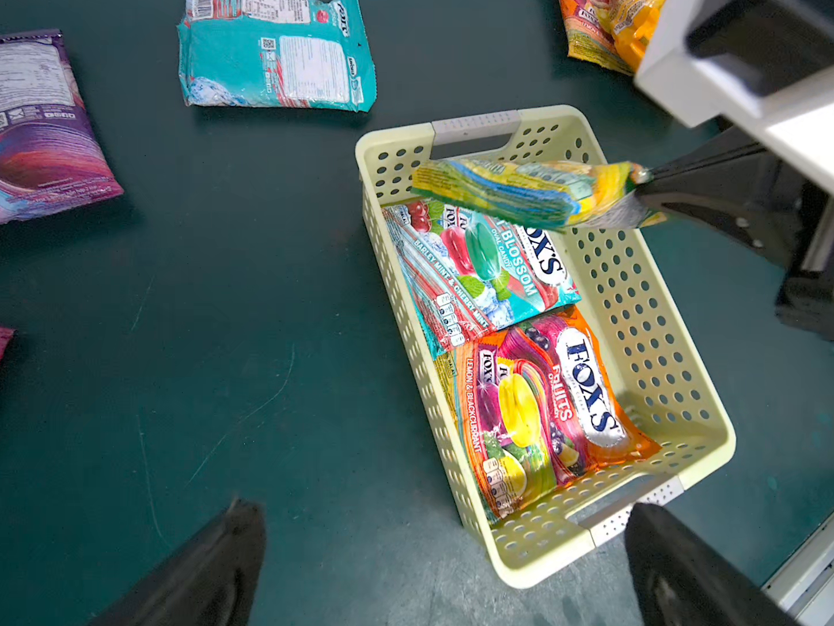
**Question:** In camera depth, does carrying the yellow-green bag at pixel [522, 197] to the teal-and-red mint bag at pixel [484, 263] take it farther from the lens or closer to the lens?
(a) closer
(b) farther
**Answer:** b

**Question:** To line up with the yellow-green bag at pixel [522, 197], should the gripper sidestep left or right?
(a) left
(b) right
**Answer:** b

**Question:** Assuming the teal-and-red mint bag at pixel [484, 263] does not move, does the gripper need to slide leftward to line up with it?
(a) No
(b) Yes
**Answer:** a

